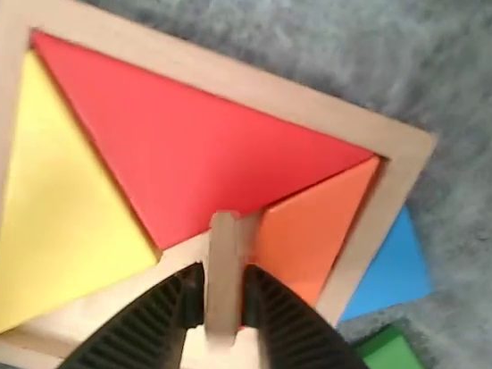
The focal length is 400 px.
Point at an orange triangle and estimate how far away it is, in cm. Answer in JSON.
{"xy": [307, 230], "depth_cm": 12.2}
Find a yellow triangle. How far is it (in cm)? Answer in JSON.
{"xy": [53, 203], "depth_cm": 12.3}
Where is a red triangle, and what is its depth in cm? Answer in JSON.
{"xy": [194, 140], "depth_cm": 11.4}
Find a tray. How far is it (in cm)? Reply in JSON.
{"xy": [212, 65], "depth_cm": 10.7}
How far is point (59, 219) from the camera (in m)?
0.125
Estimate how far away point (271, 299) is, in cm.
10.8
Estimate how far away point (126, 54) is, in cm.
10.6
